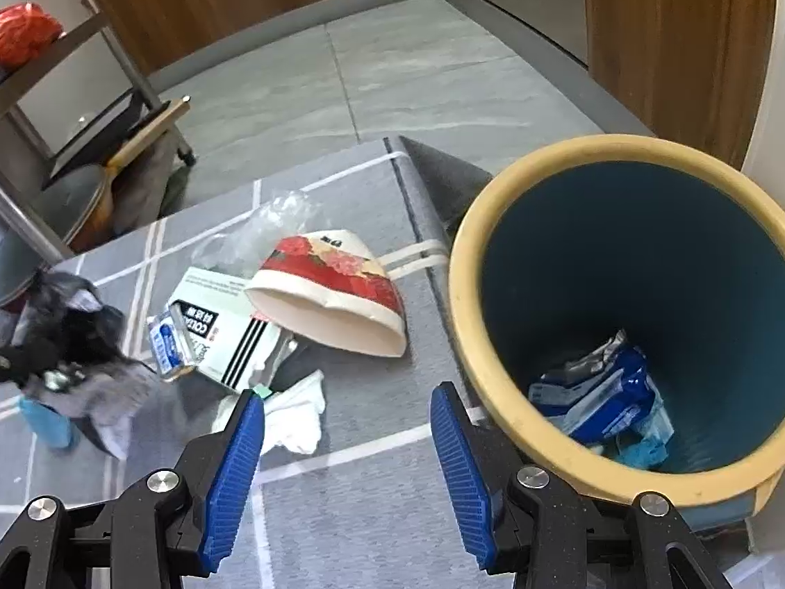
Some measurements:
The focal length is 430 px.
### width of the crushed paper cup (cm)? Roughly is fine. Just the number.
9

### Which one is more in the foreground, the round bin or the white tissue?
white tissue

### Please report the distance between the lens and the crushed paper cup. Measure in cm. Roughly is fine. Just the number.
24

